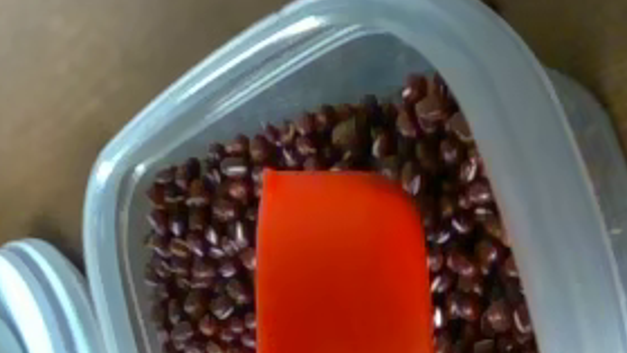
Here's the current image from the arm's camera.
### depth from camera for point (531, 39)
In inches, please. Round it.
Roughly 8 in from the viewpoint.

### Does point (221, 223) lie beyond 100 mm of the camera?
Yes.

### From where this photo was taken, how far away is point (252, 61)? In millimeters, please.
About 170 mm from the camera.

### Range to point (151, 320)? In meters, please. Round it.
That's 0.23 m.

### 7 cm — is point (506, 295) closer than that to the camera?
No.

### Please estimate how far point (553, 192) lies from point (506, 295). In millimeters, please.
~53 mm

